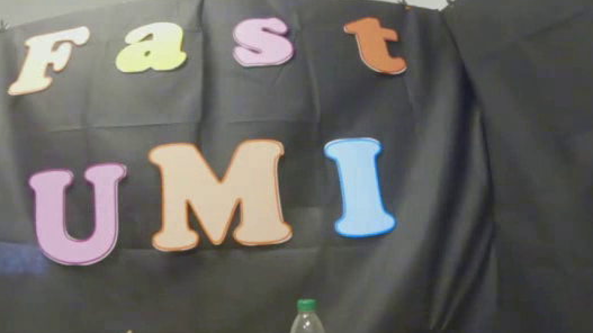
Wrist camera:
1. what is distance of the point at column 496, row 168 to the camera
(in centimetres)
roughly 107.2 centimetres
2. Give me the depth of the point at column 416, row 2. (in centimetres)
roughly 152.8 centimetres
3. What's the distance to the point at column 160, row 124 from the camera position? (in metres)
roughly 1.009 metres
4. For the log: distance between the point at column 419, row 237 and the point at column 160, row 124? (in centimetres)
roughly 81.4 centimetres
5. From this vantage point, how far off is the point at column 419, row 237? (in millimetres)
roughly 967 millimetres
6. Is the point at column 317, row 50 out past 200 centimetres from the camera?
nope
